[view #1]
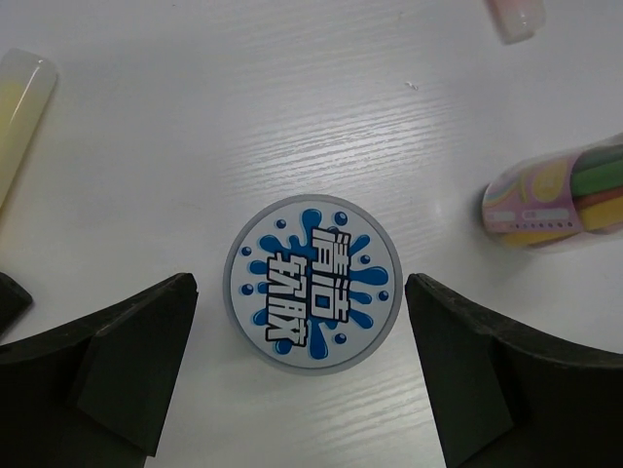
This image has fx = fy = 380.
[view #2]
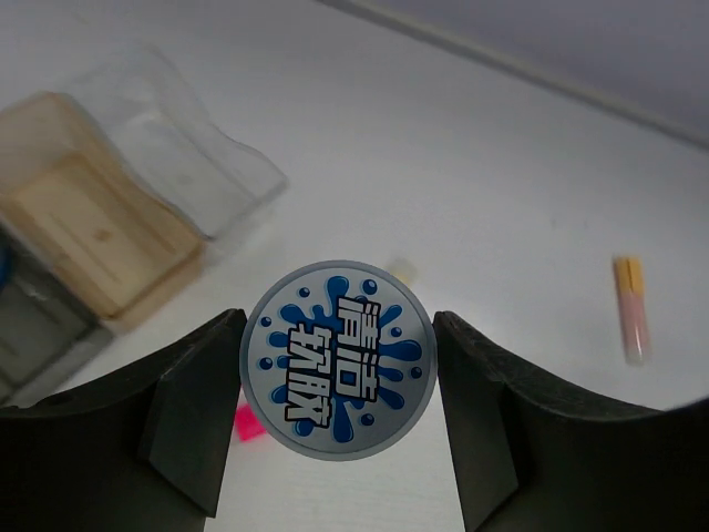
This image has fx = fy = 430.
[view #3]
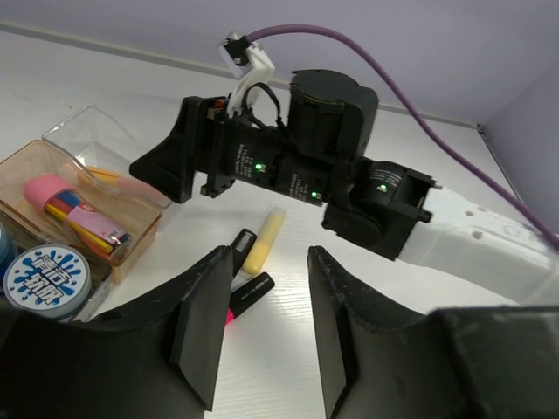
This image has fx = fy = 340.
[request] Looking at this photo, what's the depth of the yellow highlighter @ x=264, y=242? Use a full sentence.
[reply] The camera sees the yellow highlighter @ x=264, y=242 at a depth of 46.0 cm.
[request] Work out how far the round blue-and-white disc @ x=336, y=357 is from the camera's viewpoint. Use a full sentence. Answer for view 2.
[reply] The distance between the lens and the round blue-and-white disc @ x=336, y=357 is 11.9 cm.
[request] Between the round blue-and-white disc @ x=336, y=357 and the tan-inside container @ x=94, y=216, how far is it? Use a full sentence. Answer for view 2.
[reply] The segment joining the tan-inside container @ x=94, y=216 and the round blue-and-white disc @ x=336, y=357 has a length of 31.6 cm.
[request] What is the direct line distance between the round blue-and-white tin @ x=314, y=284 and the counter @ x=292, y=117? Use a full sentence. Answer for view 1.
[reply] The estimated distance from the counter @ x=292, y=117 to the round blue-and-white tin @ x=314, y=284 is 11.0 cm.
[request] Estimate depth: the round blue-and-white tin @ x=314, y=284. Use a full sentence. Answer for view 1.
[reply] The depth of the round blue-and-white tin @ x=314, y=284 is 13.2 cm.
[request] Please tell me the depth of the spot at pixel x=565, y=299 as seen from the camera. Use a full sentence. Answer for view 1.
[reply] From where the picture was taken, the spot at pixel x=565, y=299 is about 21.2 cm away.
